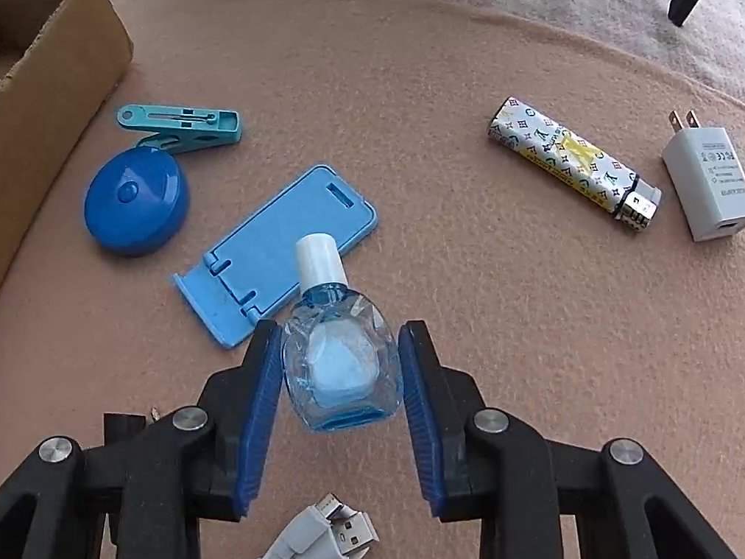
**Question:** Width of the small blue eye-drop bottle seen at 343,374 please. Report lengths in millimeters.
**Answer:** 27 millimetres

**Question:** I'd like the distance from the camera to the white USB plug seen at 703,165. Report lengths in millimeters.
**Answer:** 150 millimetres

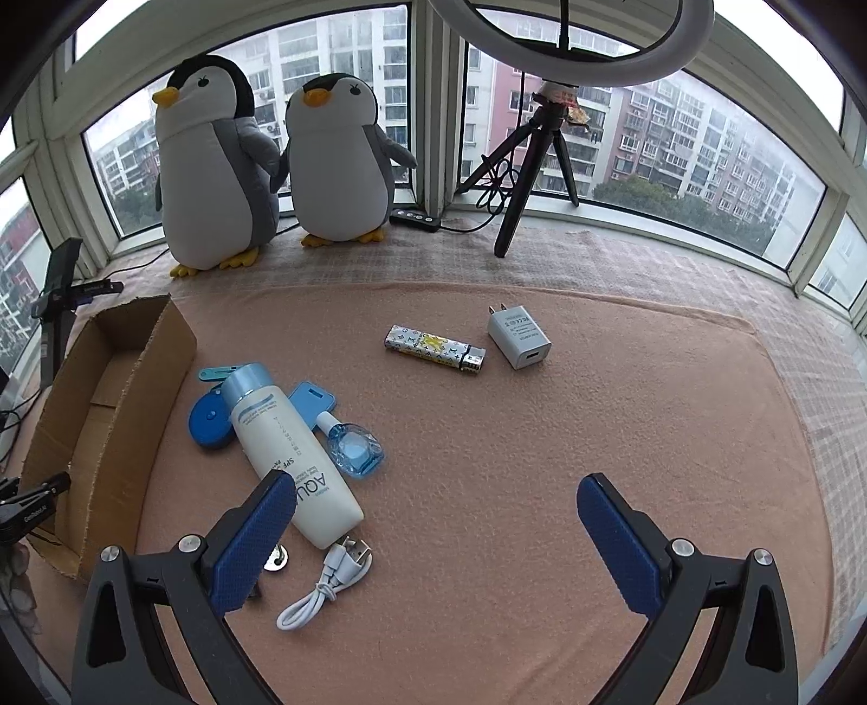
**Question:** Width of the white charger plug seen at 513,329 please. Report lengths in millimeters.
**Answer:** 53 millimetres

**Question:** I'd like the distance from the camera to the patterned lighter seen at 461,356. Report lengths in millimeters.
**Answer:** 265 millimetres

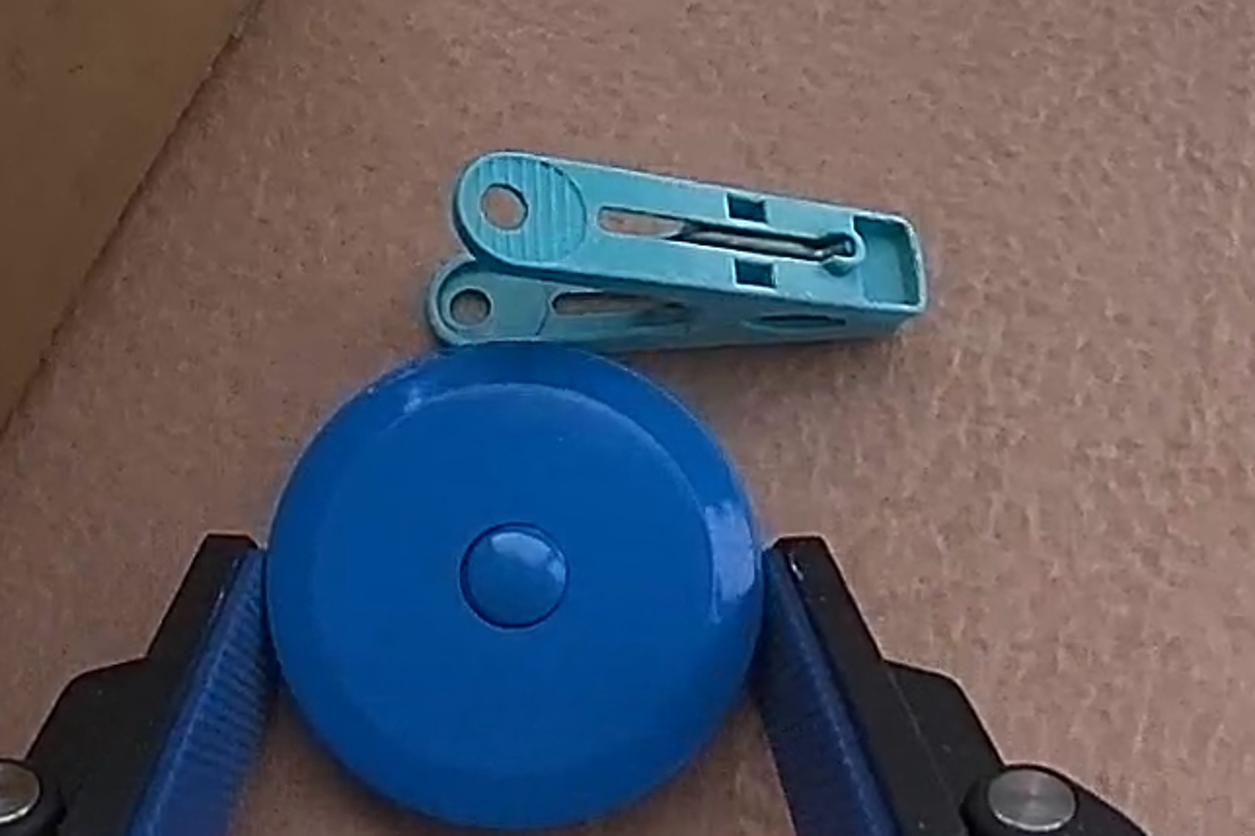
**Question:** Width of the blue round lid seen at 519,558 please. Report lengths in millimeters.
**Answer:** 48 millimetres

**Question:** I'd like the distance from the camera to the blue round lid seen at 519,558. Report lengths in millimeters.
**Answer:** 113 millimetres

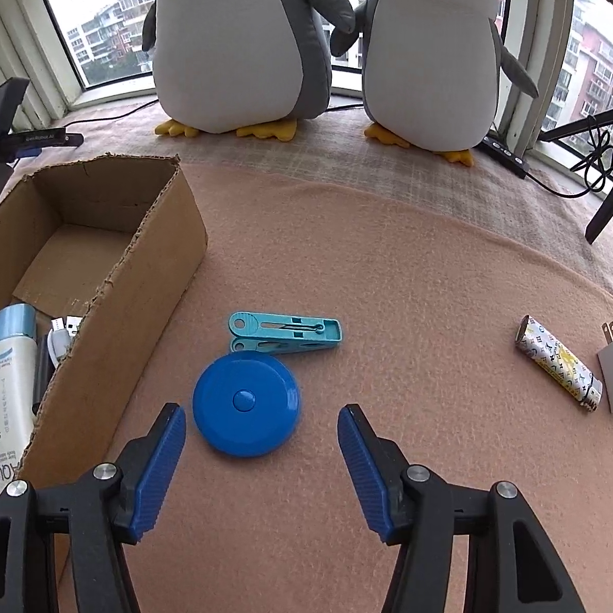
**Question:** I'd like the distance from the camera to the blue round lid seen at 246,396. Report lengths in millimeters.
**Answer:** 141 millimetres

